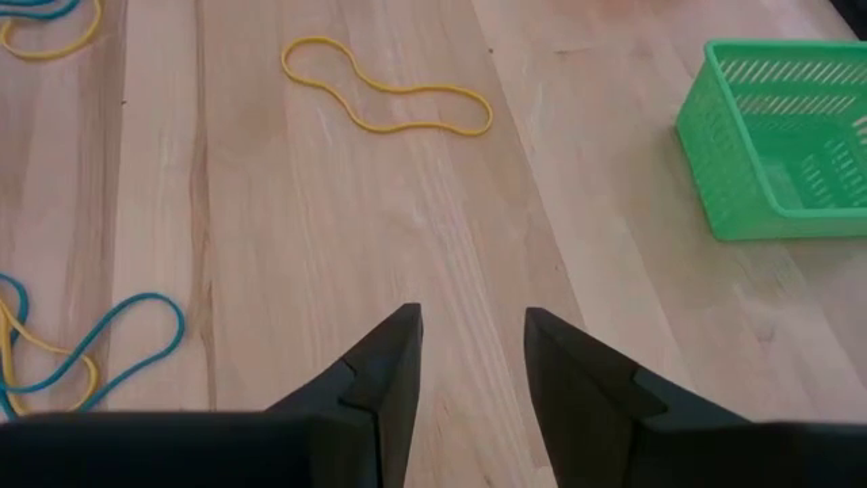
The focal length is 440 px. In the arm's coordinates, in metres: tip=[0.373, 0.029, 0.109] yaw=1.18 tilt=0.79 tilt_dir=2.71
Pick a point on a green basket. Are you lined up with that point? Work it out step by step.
Green basket: at (772, 119)
Spot straight below the gripper: (449, 383)
Offset right in the picture ~ 0.222 m
Offset up in the picture ~ 0.173 m
Picture right, in the arm's axes = (cos(yaw), sin(yaw)) = (cos(1.18), sin(1.18)) = (0.381, 0.925)
Picture up, in the arm's axes = (-sin(yaw), cos(yaw)) = (-0.925, 0.381)
Move = offset right * picture right + offset up * picture up = 0.222 * (0.381, 0.925) + 0.173 * (-0.925, 0.381) = (-0.075, 0.271) m
Target = tip + move = (0.373, 0.029) + (-0.075, 0.271) = (0.298, 0.300) m
Length of the move = sqrt((-0.075)**2 + 0.271**2) = 0.281 m
Lined up (within 0.02 m)? 0.281 >= 0.02, so no
